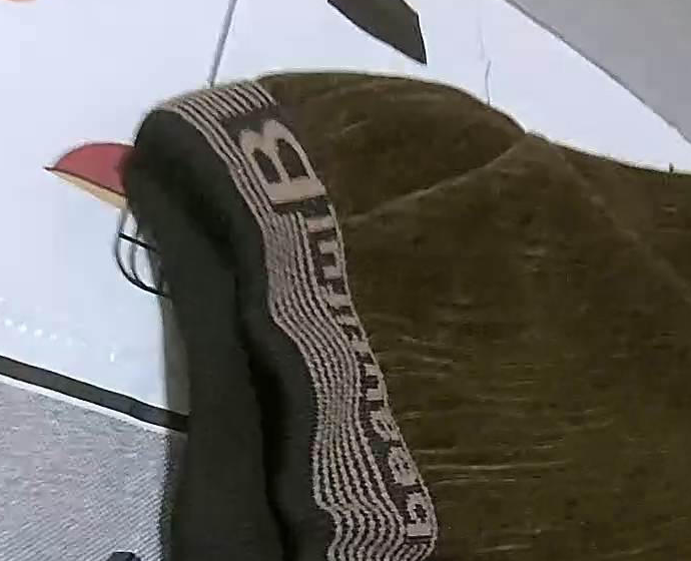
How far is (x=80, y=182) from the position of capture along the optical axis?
22.1 centimetres

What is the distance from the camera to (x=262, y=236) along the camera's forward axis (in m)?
0.190

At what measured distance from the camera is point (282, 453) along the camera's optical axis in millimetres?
172

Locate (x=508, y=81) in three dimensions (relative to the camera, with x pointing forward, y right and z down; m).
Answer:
(0.408, 0.093, -0.114)

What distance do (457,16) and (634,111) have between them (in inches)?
6.92

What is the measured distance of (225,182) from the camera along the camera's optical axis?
0.194m

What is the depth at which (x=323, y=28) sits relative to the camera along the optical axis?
329mm

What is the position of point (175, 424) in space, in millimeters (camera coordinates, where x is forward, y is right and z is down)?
(205, -48, 40)

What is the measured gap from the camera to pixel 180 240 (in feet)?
0.678

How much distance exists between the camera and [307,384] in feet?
0.581

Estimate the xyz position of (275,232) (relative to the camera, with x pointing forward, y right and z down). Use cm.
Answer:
(19.3, -1.8, -1.2)

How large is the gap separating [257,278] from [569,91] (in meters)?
0.337

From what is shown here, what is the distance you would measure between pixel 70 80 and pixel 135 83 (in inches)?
0.97

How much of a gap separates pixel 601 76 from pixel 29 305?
1.418 ft

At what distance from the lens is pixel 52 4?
24.7cm

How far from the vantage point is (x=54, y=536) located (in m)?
0.170

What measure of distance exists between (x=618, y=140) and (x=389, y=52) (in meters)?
0.195
